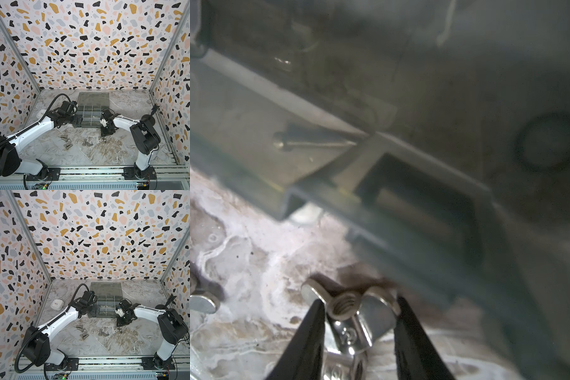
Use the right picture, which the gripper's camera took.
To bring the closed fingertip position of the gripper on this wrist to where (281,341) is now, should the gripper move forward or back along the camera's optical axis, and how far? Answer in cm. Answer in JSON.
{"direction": "forward", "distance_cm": 3.7}

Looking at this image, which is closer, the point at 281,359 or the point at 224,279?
the point at 281,359

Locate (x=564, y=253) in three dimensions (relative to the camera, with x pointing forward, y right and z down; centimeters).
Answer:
(7.0, 5.5, 1.8)

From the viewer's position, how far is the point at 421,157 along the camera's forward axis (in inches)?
2.84

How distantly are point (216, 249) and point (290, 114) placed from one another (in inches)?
3.82

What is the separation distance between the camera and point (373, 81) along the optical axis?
0.07 metres

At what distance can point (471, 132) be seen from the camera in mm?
67

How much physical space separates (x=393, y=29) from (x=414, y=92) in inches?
0.71

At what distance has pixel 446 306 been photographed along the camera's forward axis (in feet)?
0.30

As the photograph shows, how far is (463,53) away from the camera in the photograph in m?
0.06

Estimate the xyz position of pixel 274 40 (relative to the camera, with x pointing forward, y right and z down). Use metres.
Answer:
(0.072, -0.037, -0.049)

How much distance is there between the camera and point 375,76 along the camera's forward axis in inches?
2.69

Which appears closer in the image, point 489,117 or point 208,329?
point 489,117

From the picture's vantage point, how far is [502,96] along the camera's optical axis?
63 millimetres

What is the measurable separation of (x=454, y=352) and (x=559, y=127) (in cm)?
9.1

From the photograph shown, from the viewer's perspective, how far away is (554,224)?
69mm

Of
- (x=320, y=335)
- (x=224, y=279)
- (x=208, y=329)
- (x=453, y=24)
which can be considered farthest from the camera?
(x=208, y=329)

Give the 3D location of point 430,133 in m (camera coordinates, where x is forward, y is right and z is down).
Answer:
(0.070, 0.016, -0.017)

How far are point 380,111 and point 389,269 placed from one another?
0.196ft

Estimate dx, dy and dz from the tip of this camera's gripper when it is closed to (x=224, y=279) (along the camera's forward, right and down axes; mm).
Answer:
(33, -89, 4)

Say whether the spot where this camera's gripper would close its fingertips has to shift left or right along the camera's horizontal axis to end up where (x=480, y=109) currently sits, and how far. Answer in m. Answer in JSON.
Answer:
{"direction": "right", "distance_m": 0.039}

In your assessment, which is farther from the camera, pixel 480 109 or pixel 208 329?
pixel 208 329

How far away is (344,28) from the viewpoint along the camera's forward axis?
0.216 ft

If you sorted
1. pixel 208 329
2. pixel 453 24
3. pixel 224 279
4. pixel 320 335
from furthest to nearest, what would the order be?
pixel 208 329
pixel 224 279
pixel 320 335
pixel 453 24

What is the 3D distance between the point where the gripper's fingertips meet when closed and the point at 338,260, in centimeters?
2.1

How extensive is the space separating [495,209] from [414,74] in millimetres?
47

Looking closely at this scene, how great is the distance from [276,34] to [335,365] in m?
0.14
